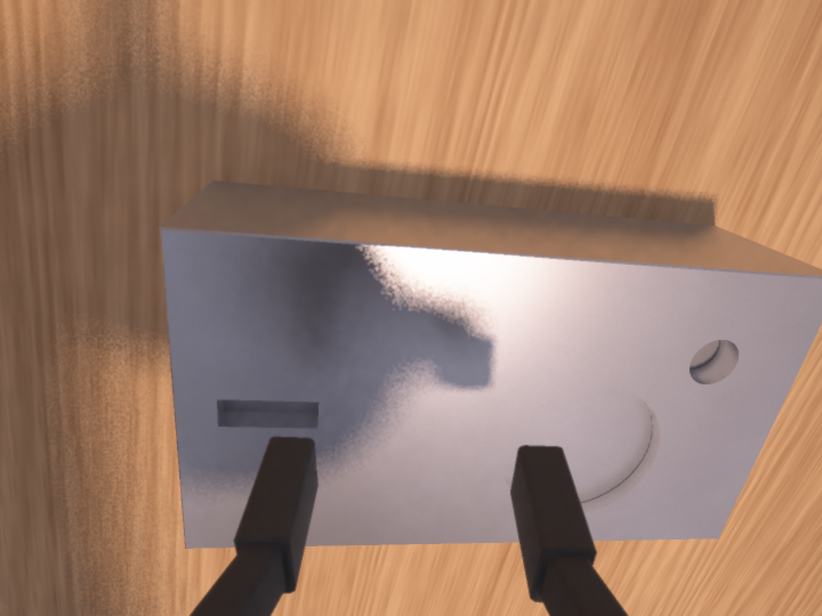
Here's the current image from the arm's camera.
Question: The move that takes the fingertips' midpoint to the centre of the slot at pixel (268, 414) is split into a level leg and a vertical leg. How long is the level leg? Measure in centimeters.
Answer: 4

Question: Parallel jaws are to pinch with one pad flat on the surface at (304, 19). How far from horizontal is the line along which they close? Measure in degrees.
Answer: 90

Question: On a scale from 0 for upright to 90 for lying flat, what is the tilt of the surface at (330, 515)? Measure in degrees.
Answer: 90

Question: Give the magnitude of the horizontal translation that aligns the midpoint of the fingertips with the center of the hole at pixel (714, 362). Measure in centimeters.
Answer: 9

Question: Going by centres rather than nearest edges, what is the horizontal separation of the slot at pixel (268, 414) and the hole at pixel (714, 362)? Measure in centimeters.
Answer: 13

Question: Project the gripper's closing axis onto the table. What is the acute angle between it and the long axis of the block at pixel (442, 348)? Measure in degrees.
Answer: 5

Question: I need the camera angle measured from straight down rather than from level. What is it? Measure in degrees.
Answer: 25

